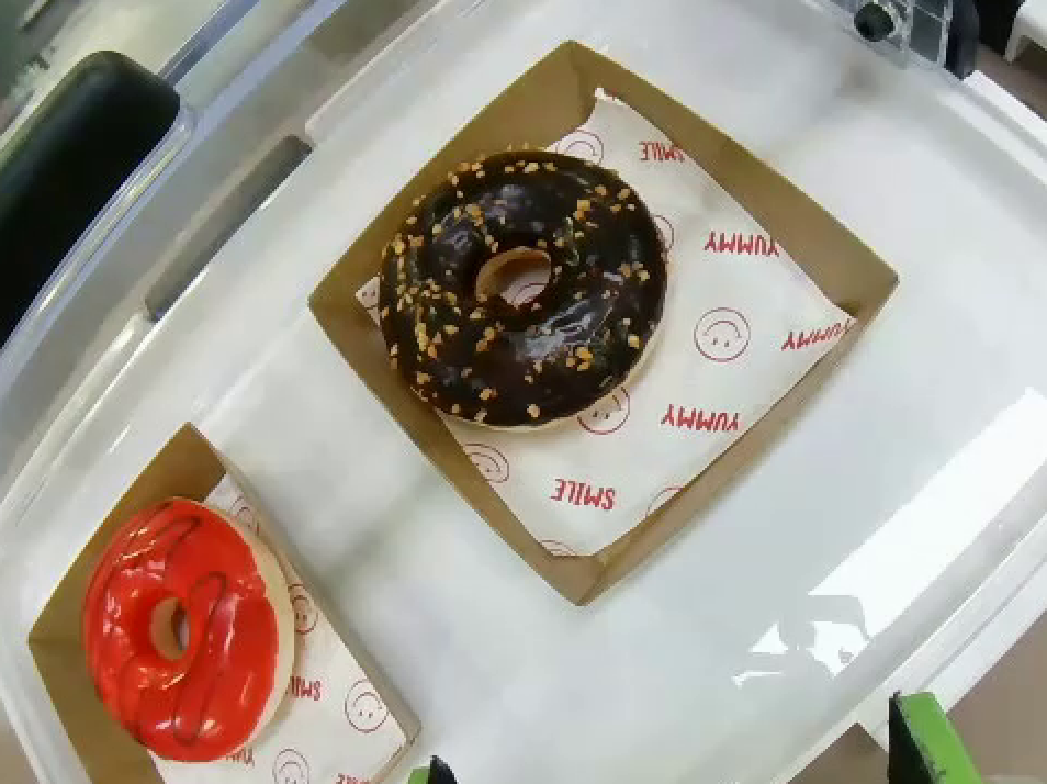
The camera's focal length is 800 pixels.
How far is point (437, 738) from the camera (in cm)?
24.5
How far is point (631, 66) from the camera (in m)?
0.27
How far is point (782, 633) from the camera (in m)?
0.24
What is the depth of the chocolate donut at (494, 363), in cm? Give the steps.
True span ≈ 9.1 cm
Edges: (380, 287), (663, 287)
Span in the image = 663 − 380 = 283 px
Distance from the camera = focal length × true span / span in the image = 800 × 9.1 / 283 = 25.7 cm
